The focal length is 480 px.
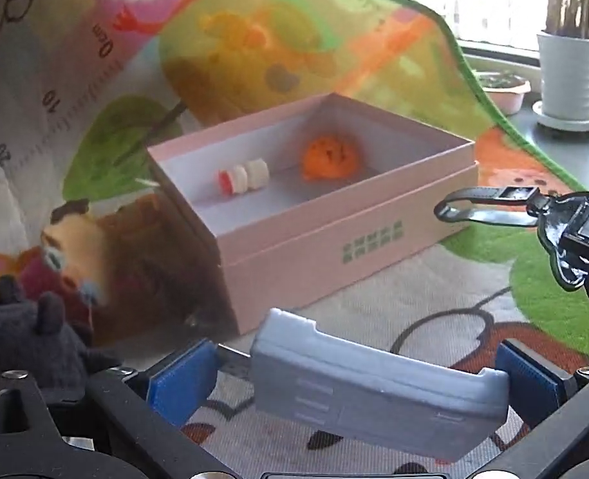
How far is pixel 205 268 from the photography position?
305 mm

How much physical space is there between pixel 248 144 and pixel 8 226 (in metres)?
0.300

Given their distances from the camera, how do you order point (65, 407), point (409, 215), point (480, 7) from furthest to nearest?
point (480, 7) > point (409, 215) > point (65, 407)

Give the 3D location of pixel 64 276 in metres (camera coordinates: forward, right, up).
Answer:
(0.289, -0.151, -0.024)

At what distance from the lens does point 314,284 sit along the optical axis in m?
0.297

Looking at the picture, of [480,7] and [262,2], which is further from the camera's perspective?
[480,7]

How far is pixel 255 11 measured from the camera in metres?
0.527

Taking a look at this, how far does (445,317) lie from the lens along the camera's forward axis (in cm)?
27.5

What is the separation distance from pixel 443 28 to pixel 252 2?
24.5 cm

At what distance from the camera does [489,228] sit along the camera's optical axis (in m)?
0.346

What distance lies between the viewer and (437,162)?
0.308m

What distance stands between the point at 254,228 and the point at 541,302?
17.9 centimetres

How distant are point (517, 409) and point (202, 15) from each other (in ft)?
1.767

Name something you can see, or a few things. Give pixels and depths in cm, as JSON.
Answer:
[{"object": "grey-white plastic case", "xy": [377, 398], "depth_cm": 12.0}, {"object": "open pink cardboard box", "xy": [345, 214], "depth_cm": 28.8}]

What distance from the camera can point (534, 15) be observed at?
2.132 m

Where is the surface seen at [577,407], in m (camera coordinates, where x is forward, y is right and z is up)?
(0.075, 0.052, -0.032)

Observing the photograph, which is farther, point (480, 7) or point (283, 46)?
point (480, 7)

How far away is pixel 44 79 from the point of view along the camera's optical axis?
1.802 ft
